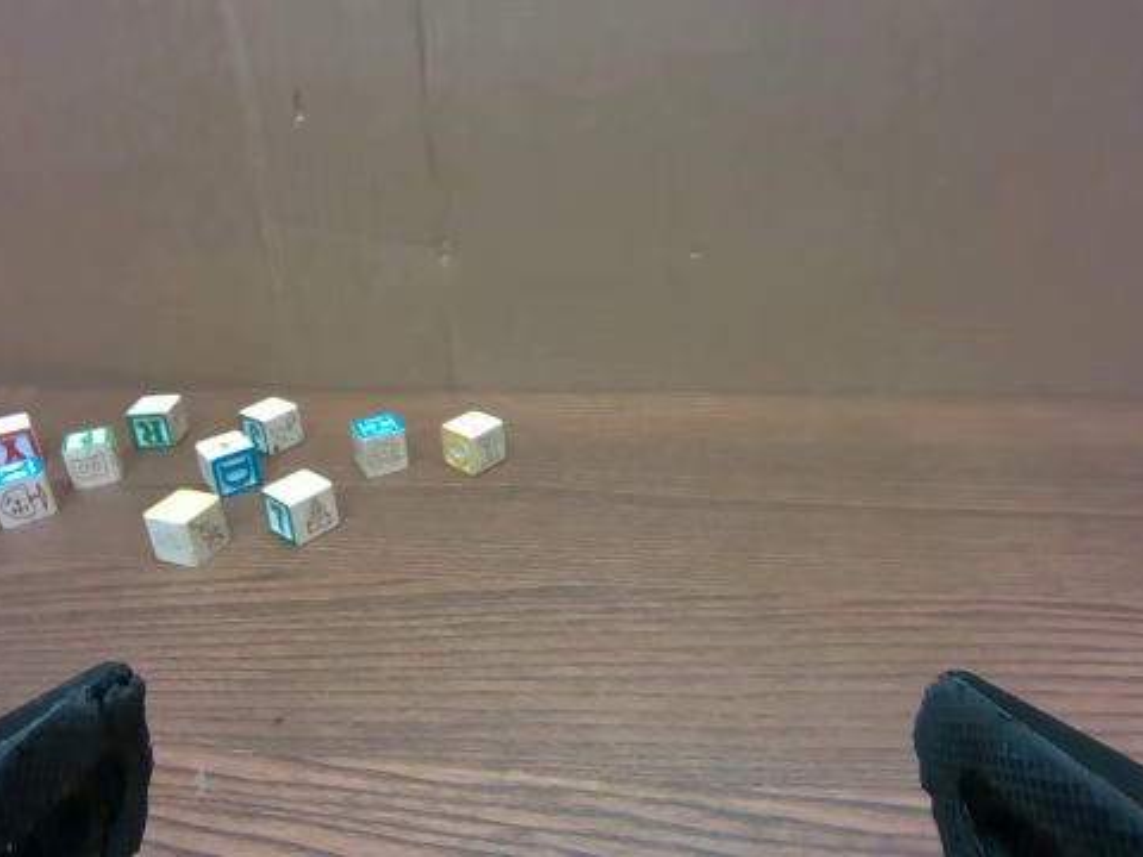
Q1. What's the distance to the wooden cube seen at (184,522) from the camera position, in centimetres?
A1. 42.8 cm.

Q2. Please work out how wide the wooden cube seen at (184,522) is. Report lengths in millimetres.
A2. 41 mm.

